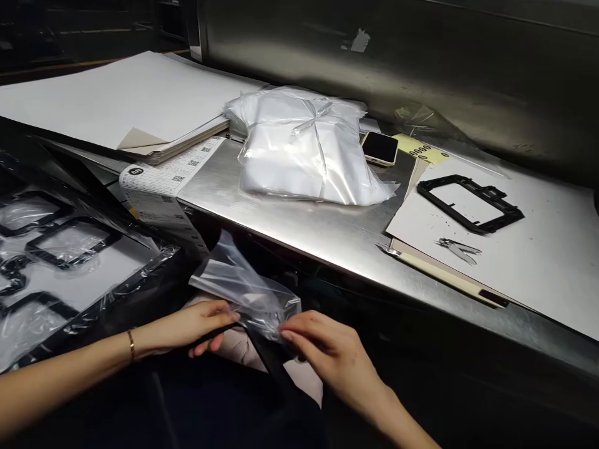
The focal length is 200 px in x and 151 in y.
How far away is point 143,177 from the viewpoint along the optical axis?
235 millimetres

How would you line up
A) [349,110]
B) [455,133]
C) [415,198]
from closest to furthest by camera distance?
[415,198], [349,110], [455,133]

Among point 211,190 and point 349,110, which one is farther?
point 349,110

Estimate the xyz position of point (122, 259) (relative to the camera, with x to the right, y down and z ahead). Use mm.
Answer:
(-397, 107, 377)

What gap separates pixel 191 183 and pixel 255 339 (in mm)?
281

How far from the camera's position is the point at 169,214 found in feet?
0.923

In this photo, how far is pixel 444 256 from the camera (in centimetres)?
30.8

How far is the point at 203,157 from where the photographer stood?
0.297 metres

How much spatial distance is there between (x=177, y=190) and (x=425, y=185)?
41.1 cm

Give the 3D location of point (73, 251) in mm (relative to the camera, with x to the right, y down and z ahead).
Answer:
(-485, 78, 337)

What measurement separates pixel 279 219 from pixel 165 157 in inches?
8.08

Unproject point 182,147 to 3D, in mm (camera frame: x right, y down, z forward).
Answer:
(-179, -159, 270)

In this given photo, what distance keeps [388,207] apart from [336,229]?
0.382ft

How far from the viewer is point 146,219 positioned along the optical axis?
29.6 cm

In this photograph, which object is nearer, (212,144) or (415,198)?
(212,144)

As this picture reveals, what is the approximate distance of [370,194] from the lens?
0.327 metres

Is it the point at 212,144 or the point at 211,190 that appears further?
the point at 212,144

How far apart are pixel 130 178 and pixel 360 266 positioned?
0.340 metres

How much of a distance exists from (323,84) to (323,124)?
0.294 metres

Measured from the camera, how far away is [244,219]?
0.824ft

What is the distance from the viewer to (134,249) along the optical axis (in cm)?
40.0

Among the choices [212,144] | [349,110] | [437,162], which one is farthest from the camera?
[437,162]

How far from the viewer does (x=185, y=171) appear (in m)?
0.267
